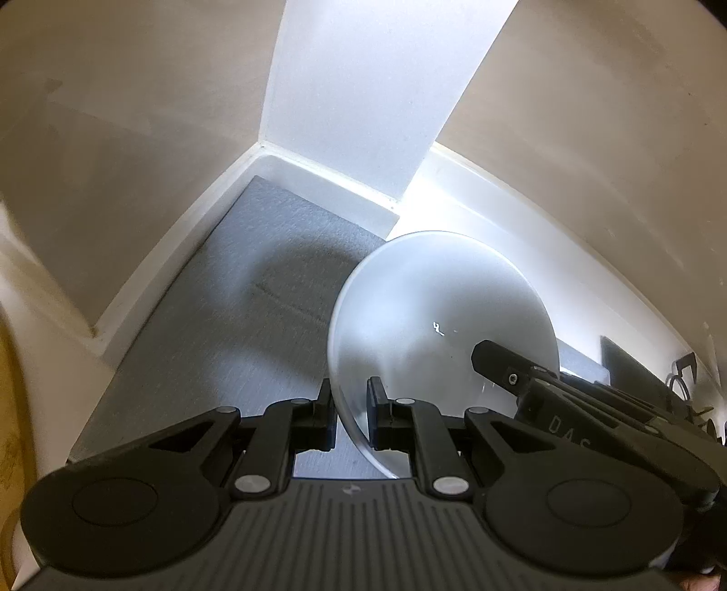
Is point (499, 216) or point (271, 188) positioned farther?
point (499, 216)

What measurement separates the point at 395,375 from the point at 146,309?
183 mm

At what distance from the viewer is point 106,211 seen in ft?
0.450

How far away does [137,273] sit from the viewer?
197mm

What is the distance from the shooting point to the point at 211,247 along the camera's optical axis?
26.8 centimetres

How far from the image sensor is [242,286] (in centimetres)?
27.4

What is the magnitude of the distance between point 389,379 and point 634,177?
1.289 ft

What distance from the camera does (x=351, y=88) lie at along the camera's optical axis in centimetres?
22.2

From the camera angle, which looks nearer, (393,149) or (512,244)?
(393,149)

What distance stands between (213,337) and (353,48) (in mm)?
244

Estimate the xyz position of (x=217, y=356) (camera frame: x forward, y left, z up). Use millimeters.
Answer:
(241, 110, -44)

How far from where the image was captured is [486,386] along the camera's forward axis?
18.0 centimetres

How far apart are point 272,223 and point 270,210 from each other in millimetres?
14

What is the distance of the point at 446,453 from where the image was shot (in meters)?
0.069

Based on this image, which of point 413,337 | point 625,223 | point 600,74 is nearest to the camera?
point 413,337

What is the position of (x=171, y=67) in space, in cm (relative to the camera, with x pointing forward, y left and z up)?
(12.3, 9.7, 12.0)

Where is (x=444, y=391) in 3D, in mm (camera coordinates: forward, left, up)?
(181, -48, -52)

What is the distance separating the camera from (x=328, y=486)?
0.192 feet

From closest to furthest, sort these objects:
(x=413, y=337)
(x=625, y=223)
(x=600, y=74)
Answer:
1. (x=413, y=337)
2. (x=600, y=74)
3. (x=625, y=223)

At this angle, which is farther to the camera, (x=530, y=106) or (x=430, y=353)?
(x=530, y=106)

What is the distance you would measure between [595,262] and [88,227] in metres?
0.552

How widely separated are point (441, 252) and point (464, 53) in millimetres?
146

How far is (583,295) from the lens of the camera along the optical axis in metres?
0.426
